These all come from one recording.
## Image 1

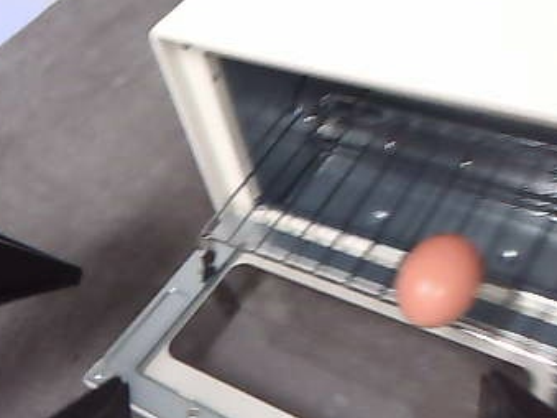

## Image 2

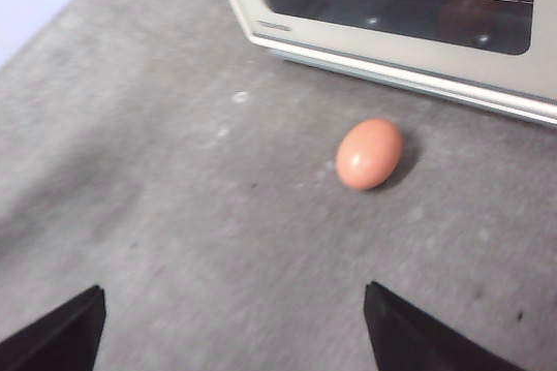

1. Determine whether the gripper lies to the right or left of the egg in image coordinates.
left
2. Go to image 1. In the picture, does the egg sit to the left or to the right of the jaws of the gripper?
right
